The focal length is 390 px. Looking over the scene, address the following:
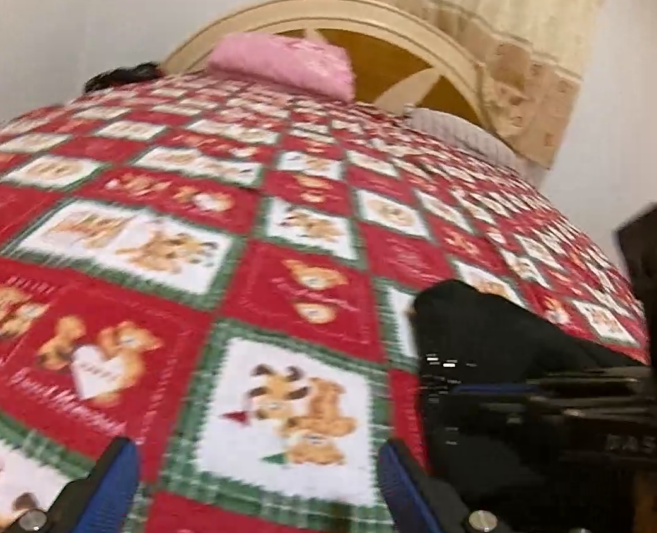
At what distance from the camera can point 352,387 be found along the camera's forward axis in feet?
0.590

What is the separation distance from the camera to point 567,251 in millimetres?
666

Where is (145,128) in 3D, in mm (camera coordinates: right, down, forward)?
(-241, -204, 475)

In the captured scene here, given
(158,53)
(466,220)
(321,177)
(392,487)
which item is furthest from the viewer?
(158,53)

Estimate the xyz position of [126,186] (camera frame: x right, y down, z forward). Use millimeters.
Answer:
(-171, -77, 300)

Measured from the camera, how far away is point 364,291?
0.860ft

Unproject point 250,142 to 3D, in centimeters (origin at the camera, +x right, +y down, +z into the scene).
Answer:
(-10.3, -17.9, 51.9)

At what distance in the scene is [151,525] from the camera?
0.313ft

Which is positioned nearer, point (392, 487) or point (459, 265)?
point (392, 487)

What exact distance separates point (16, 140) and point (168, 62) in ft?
5.210

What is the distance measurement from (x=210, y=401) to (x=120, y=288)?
8.7 centimetres

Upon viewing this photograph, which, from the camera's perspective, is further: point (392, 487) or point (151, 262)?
point (151, 262)

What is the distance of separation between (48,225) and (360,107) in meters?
1.513

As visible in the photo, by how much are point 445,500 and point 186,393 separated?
11.3 cm

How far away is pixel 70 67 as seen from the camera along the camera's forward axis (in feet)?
4.809

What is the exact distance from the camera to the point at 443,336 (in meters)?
0.222

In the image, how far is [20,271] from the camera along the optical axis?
0.170 metres

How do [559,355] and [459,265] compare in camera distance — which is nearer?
[559,355]

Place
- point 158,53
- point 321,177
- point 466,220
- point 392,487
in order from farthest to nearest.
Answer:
1. point 158,53
2. point 466,220
3. point 321,177
4. point 392,487

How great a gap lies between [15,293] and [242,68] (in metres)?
1.401

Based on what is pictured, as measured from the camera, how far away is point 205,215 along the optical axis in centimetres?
28.7

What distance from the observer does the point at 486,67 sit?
166.8 cm

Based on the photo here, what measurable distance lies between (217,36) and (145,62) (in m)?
0.390
